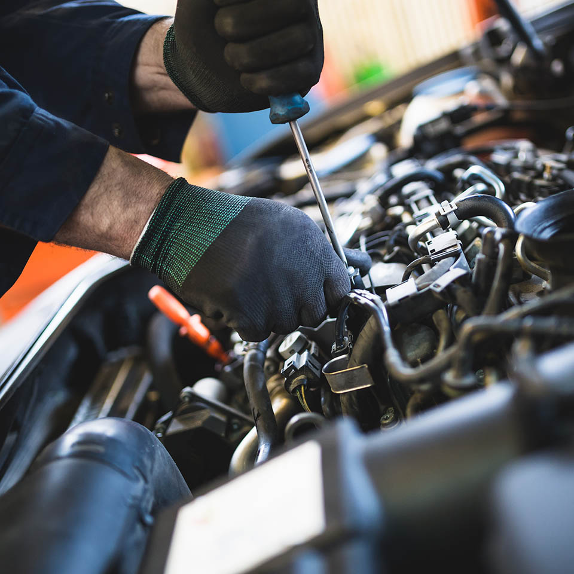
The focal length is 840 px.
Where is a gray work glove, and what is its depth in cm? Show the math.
Position in the image: (243, 259)
Edges: (148, 225), (344, 295)
Size in the image = √((344 − 148)² + (295 − 225)²) = 208 px
Physical size ≈ 15.9 cm
Depth = focal length × physical size / size in the image = 840 × 15.9 / 208 = 64.2 cm
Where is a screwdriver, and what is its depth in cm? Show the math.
Position in the image: (290, 116)
Edges: (283, 95), (351, 276)
Size in the image = √((351 − 283)² + (276 − 95)²) = 193 px
Physical size ≈ 15.2 cm
Depth = focal length × physical size / size in the image = 840 × 15.2 / 193 = 66.2 cm
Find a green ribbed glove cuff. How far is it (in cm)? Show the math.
Position in the image: (183, 230)
Edges: (147, 269), (219, 192)
Size in the image = √((219 − 147)² + (269 − 192)²) = 105 px
Physical size ≈ 8.2 cm
Depth = focal length × physical size / size in the image = 840 × 8.2 / 105 = 65.6 cm
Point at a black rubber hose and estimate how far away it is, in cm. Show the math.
Position in the image: (260, 399)
Edges: (253, 344), (266, 460)
Size in the image = √((266 − 253)² + (460 − 344)²) = 117 px
Physical size ≈ 8.9 cm
Depth = focal length × physical size / size in the image = 840 × 8.9 / 117 = 63.9 cm
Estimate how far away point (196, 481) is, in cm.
71.0
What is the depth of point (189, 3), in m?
0.69
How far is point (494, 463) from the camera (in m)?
0.44
